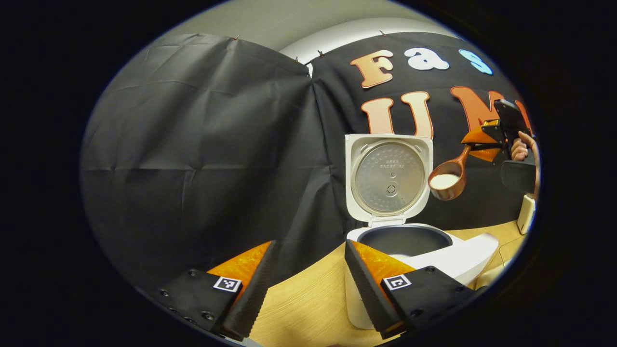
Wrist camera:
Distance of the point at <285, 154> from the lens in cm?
74.6

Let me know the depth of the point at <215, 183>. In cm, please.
48.8

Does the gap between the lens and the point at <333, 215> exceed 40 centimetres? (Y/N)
Y

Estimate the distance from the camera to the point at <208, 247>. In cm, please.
44.1

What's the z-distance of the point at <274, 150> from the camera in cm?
70.2

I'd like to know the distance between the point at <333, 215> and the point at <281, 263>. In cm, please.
40.9

